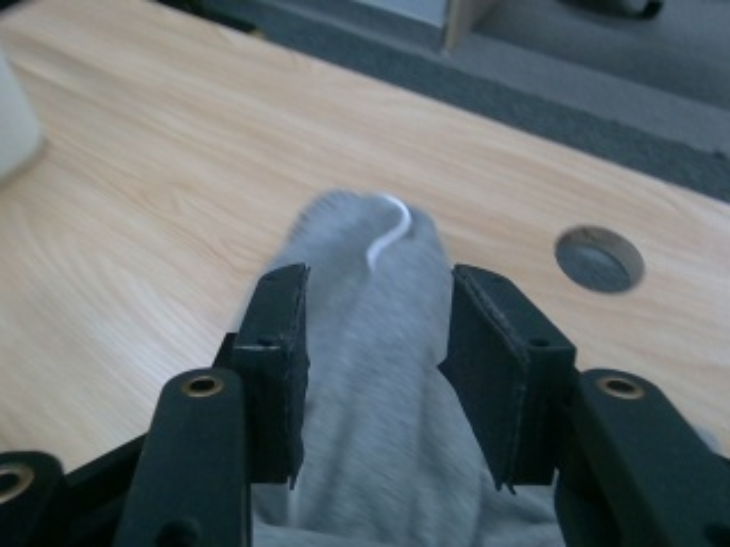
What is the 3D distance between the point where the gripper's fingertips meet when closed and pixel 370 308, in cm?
14.1

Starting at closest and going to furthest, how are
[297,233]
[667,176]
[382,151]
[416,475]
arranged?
[416,475]
[297,233]
[382,151]
[667,176]

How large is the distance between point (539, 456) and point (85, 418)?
0.739 feet

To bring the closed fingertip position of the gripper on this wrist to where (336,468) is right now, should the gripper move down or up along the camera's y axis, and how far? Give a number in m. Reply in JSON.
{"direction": "down", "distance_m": 0.075}

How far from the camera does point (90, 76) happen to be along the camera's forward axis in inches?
15.29

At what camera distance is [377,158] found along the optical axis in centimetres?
33.9

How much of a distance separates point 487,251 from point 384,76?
122.9 cm

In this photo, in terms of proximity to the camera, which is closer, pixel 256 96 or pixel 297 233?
pixel 297 233

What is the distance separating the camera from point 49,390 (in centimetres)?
23.6

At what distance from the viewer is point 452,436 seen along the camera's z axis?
21.9 cm

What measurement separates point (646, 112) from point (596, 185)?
1.203 metres

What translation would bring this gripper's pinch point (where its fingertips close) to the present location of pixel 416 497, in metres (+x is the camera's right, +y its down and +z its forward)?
(0.018, 0.085, 0.090)

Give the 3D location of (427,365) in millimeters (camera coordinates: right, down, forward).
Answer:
(29, 44, 237)

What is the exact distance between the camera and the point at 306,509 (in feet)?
0.652

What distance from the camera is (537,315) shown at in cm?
8.2

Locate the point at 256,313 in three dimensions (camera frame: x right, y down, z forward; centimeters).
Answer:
(-1.8, 0.7, 8.2)

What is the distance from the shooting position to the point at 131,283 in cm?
27.4

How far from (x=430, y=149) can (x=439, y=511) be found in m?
0.232

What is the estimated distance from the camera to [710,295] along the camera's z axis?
0.923ft

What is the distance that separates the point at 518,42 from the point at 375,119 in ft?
4.459

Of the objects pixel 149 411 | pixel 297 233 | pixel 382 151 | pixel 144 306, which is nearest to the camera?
pixel 149 411

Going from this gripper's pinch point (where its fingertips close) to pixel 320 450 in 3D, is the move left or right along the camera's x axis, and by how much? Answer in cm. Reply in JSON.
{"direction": "left", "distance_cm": 2.1}

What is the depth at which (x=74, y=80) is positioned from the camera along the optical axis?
1.260ft

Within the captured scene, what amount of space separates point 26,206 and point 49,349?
0.374 ft

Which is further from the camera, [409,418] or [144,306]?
[144,306]

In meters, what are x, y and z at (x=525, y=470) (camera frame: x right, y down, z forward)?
(0.025, 0.030, 0.077)

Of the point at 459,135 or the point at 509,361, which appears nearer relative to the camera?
the point at 509,361
